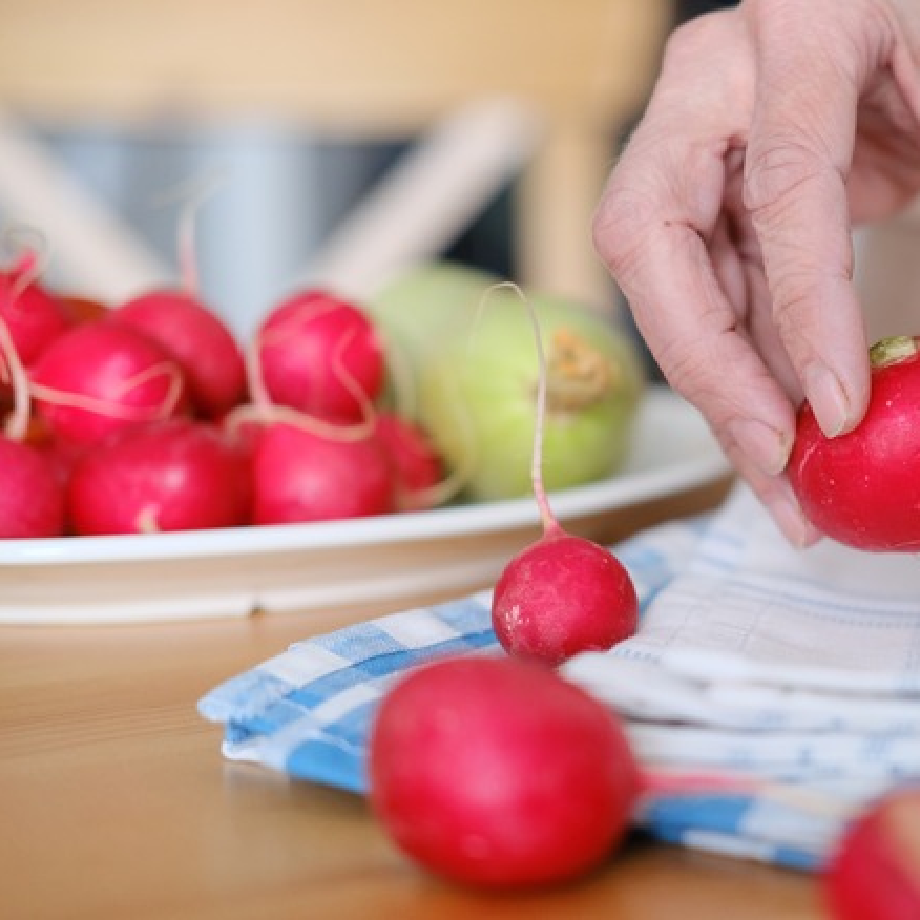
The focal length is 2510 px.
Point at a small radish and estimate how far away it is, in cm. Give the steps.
Pixel: (559, 582)
Opposite edges: (534, 318), (568, 658)
Span in pixels = √((568 - 534)² + (658 - 318)²) = 342 px
Physical span ≈ 7.3 cm
Depth = focal length · physical span / span in pixels = 2510 · 7.3 / 342 = 53.6 cm
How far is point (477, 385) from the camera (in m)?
0.703
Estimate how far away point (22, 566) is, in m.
0.594
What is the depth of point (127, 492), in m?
0.607
